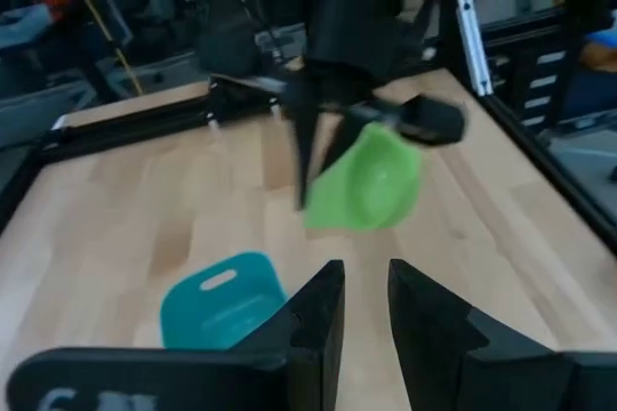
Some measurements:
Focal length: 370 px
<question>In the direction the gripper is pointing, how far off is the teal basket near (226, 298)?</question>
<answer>Roughly 21.4 centimeters</answer>
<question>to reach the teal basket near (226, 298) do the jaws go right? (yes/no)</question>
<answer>No</answer>
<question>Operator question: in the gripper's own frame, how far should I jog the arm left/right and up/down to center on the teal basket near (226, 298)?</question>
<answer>11.2 centimeters to the left and 15.0 centimeters down</answer>
